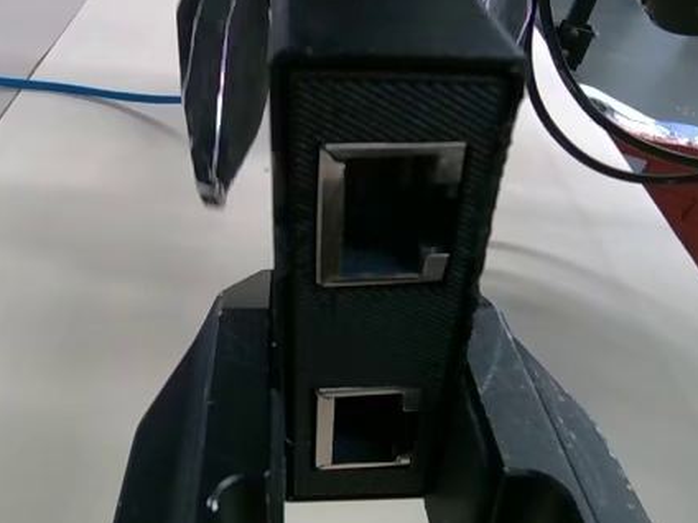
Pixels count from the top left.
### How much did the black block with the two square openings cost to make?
I can't tell its cost from the photo.

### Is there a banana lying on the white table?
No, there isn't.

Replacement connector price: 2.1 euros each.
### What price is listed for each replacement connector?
Each replacement connector is listed at 2.1 euros.

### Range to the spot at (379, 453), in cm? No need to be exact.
8 centimetres

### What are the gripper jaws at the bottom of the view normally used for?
Grasping and holding objects.

